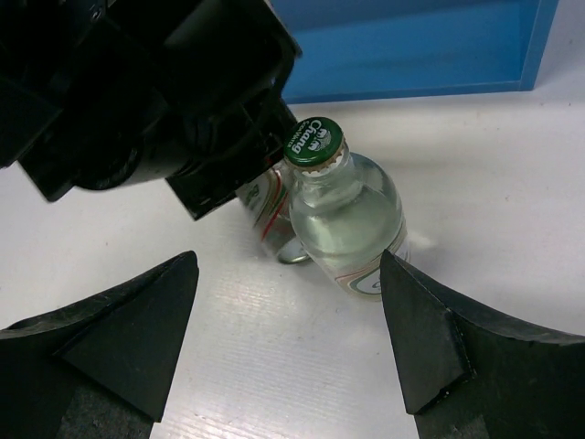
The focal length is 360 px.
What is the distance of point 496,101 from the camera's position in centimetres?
33.0

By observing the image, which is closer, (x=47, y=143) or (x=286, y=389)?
(x=47, y=143)

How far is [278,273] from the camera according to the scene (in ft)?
1.064

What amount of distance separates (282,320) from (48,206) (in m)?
0.386

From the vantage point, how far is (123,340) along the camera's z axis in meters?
0.088

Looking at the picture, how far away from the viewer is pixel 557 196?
0.275m

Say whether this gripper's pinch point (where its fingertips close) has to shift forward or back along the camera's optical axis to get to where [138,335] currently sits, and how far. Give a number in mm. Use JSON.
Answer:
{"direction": "back", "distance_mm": 53}

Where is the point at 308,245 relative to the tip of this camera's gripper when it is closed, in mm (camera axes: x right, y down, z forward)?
(10, -3, 56)

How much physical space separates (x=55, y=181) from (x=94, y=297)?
88 millimetres

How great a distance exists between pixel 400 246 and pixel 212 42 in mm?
153

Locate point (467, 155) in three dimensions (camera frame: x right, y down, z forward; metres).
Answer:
(0.148, -0.054, 0.315)

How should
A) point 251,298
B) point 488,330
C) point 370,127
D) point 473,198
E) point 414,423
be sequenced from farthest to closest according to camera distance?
point 370,127 → point 251,298 → point 473,198 → point 414,423 → point 488,330

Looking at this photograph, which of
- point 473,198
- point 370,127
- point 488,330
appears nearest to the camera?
point 488,330

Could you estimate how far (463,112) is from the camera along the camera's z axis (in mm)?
336

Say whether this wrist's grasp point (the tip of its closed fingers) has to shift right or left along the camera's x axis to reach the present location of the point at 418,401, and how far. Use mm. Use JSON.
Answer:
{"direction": "right", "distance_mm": 38}

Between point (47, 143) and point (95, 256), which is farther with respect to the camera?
point (95, 256)

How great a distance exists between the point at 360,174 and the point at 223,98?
0.246 ft

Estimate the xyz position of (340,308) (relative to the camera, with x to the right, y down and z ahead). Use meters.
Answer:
(0.033, 0.074, 0.291)

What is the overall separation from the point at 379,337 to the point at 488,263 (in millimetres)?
99

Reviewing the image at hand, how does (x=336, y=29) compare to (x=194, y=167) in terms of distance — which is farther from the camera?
(x=336, y=29)

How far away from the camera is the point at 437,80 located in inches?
13.86

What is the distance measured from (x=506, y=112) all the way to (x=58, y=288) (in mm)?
501

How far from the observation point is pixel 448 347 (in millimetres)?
79

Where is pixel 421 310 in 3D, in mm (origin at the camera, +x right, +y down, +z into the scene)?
(33, 25, 97)

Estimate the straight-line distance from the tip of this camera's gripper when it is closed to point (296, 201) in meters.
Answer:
0.053

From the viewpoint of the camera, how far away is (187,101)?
0.479ft

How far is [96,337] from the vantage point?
0.252 ft
